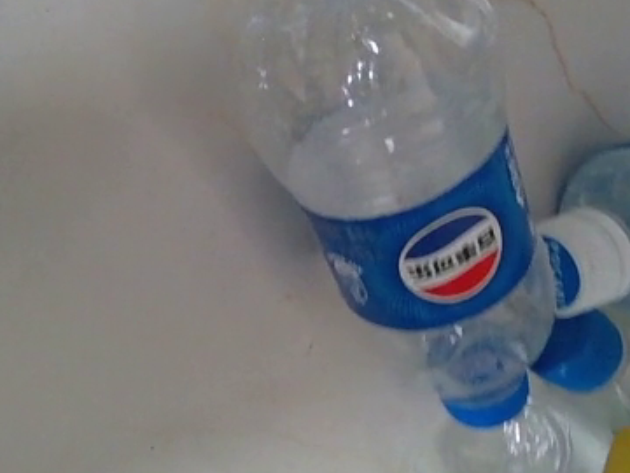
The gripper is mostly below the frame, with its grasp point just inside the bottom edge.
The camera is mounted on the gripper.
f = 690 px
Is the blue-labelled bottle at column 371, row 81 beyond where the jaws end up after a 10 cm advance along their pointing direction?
No
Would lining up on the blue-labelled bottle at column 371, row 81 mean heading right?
Yes
